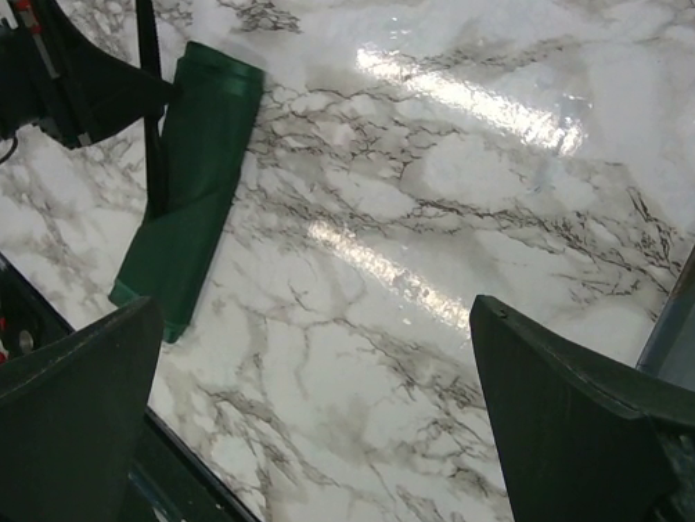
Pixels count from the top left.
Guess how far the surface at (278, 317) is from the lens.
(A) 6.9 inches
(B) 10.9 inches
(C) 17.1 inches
(C)
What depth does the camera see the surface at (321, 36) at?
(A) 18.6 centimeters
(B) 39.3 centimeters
(B)
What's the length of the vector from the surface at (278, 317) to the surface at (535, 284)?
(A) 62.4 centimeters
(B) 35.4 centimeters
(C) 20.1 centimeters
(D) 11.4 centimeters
(C)
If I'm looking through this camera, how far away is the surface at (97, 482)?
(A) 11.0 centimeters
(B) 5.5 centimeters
(A)
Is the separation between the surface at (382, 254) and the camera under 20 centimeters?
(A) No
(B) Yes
(A)
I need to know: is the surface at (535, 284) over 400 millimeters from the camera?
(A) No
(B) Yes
(A)
